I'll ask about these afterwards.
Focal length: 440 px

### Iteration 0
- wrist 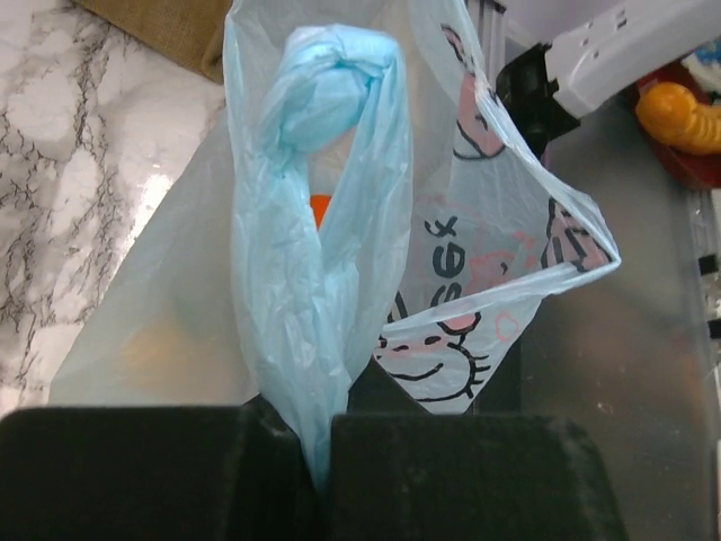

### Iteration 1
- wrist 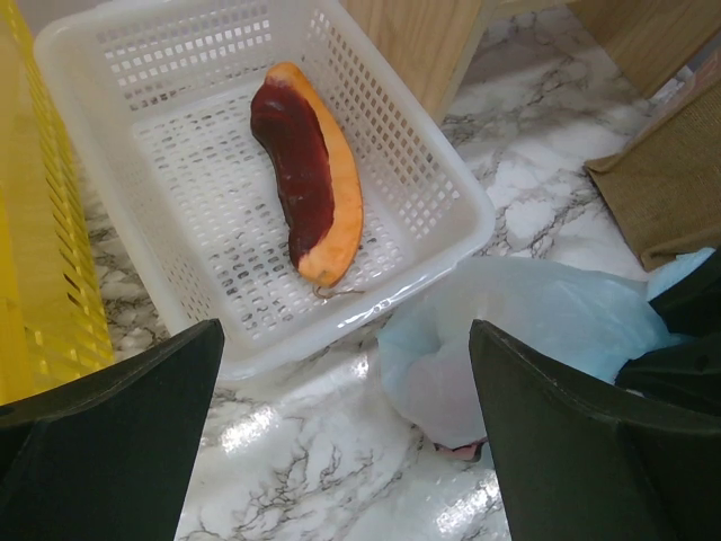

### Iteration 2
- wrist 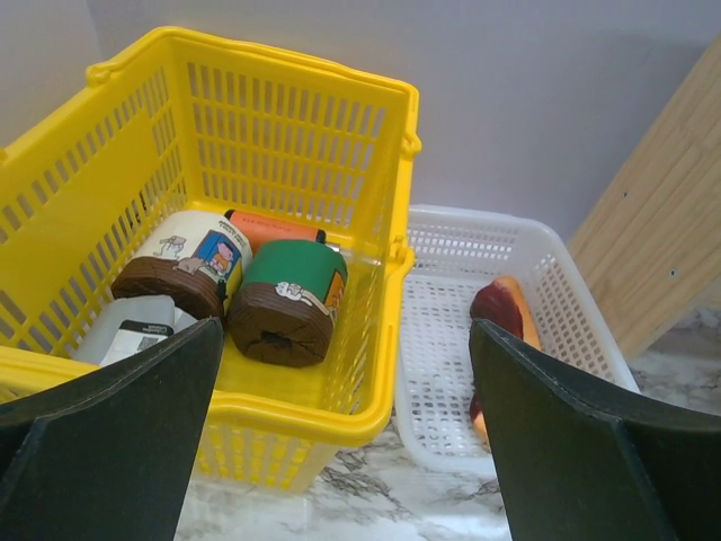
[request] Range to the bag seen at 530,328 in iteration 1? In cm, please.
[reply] 25.6 centimeters
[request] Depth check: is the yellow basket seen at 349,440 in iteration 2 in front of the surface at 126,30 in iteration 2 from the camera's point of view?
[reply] Yes
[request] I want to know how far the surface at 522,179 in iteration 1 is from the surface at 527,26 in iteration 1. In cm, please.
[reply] 26.5 centimeters
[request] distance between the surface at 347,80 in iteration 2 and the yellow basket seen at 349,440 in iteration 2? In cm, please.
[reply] 43.2 centimeters
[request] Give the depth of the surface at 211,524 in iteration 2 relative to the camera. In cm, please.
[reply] 39.8 centimeters
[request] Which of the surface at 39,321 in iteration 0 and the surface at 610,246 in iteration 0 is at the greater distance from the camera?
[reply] The surface at 39,321 in iteration 0
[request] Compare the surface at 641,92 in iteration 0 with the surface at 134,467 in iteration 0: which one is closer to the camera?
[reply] The surface at 134,467 in iteration 0
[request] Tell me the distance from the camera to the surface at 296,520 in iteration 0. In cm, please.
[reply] 6.0 centimeters
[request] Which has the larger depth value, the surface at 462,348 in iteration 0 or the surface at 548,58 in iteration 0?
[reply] The surface at 548,58 in iteration 0
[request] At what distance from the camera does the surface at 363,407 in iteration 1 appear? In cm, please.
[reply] 39.2 centimeters
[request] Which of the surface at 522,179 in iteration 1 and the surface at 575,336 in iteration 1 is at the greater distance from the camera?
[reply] The surface at 522,179 in iteration 1
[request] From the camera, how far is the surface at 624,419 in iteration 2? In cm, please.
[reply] 6.7 centimeters
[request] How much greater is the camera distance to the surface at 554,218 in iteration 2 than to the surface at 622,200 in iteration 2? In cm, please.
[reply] 15.4 centimeters
